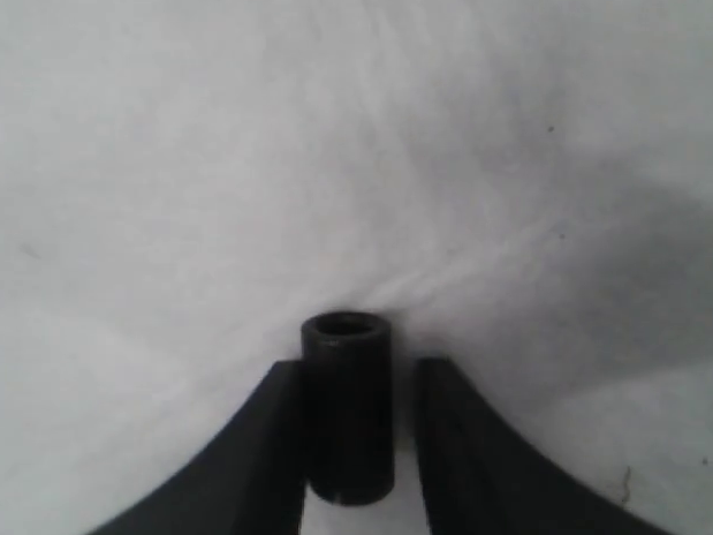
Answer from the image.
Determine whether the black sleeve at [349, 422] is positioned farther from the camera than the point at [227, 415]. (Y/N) N
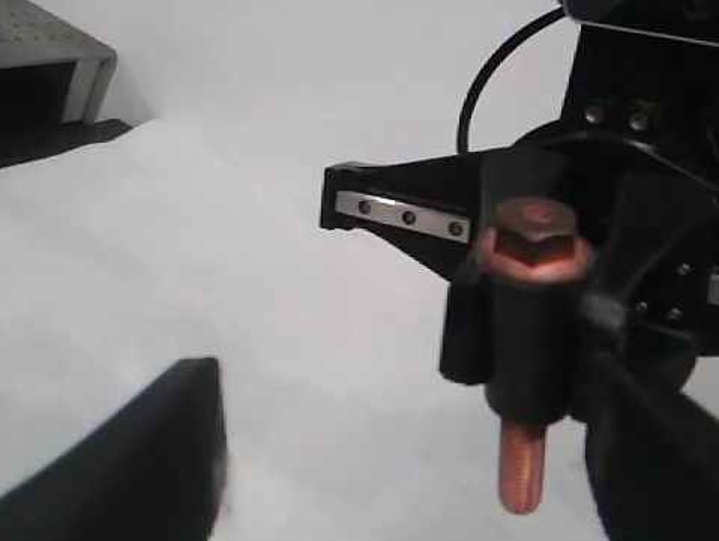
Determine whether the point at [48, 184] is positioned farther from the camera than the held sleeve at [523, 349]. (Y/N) Y
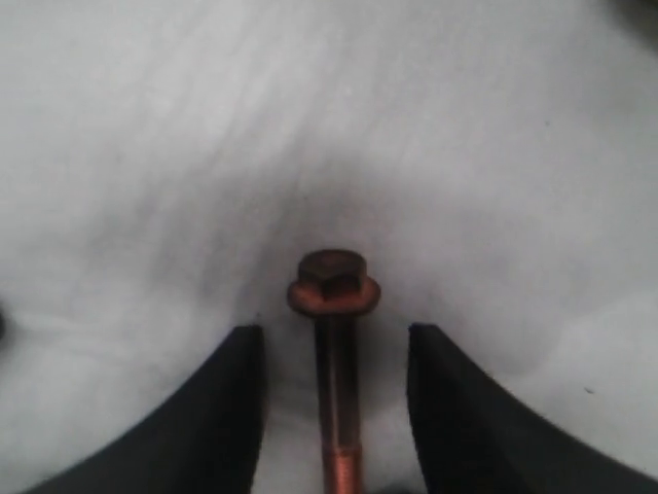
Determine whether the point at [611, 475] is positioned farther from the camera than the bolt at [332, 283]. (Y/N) N
